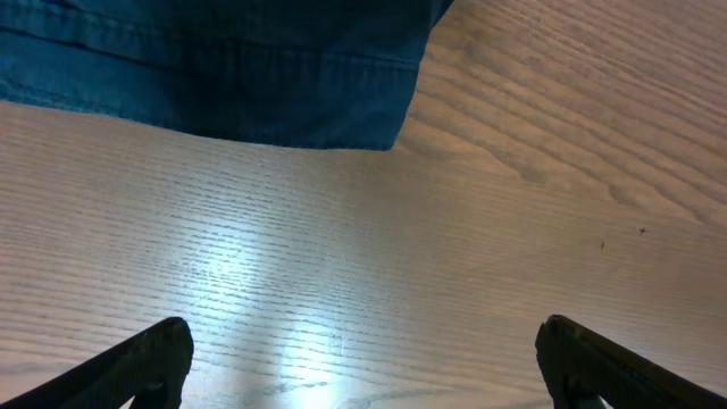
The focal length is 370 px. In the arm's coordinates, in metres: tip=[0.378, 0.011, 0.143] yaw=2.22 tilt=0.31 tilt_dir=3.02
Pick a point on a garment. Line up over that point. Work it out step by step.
Garment: pixel (286, 73)
Going straight down, the gripper lands at: (313, 202)
Offset right in the picture ≈ -0.015 m
Offset up in the picture ≈ 0.071 m
Picture right, in the arm's axes = (cos(yaw), sin(yaw)) = (cos(2.22), sin(2.22)) = (-0.605, 0.797)
Picture up, in the arm's axes = (-sin(yaw), cos(yaw)) = (-0.797, -0.605)
Move = offset right · picture right + offset up · picture up = -0.015 · (-0.605, 0.797) + 0.071 · (-0.797, -0.605) = (-0.048, -0.055) m
Goal = tip + move = (0.378, 0.011) + (-0.048, -0.055) = (0.330, -0.044) m
Distance to move = √((-0.048)² + (-0.055)²) = 0.073 m
Lined up before moving (within 0.02 m)? 0.073 ≥ 0.02, so no
